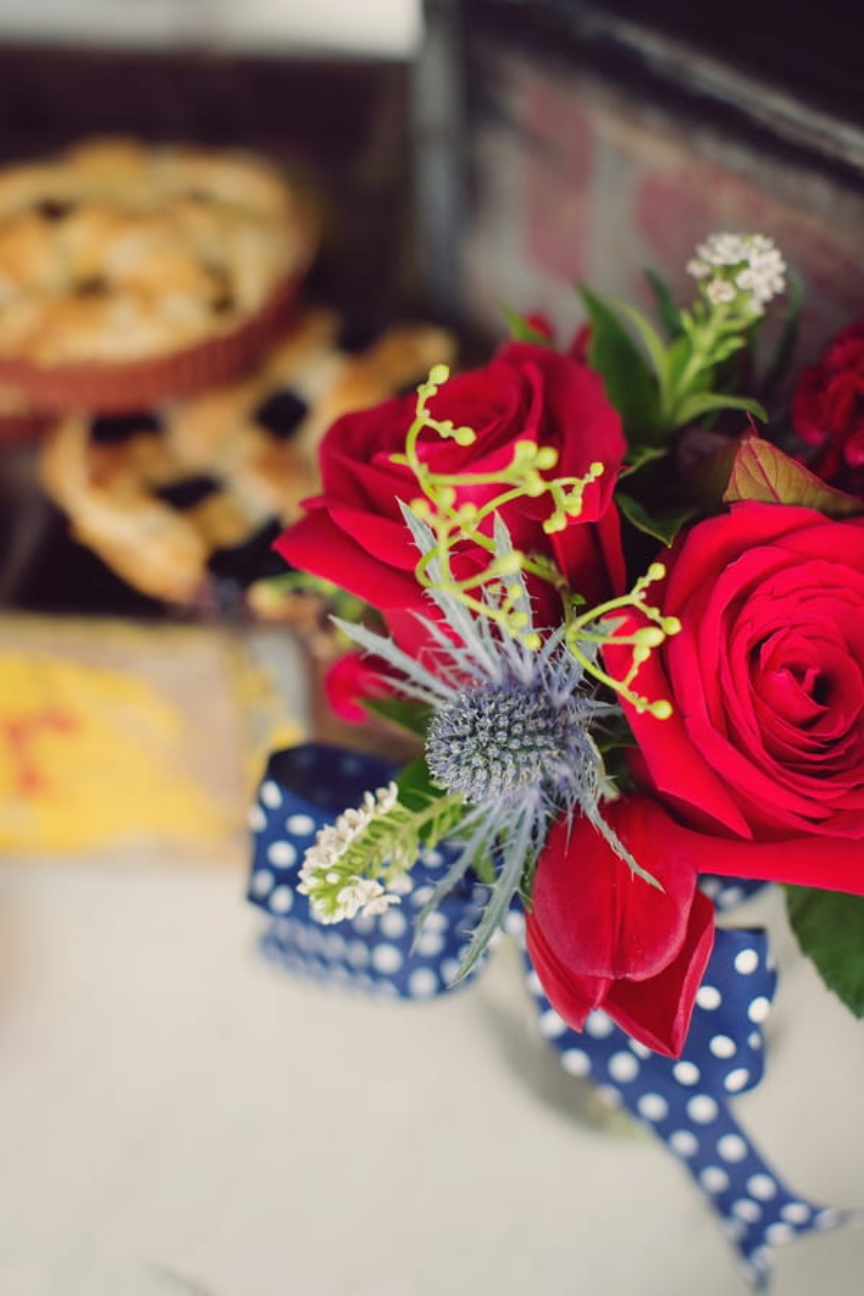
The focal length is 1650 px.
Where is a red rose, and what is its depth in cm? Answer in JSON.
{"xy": [498, 421], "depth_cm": 29.4}
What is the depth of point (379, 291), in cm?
61.8
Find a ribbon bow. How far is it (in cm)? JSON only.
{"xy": [585, 1054], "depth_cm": 34.9}
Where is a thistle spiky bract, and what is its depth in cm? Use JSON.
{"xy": [488, 699], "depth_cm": 29.6}
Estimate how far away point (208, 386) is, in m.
0.528
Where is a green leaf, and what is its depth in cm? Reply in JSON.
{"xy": [622, 370], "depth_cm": 33.8}
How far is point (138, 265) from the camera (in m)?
0.517
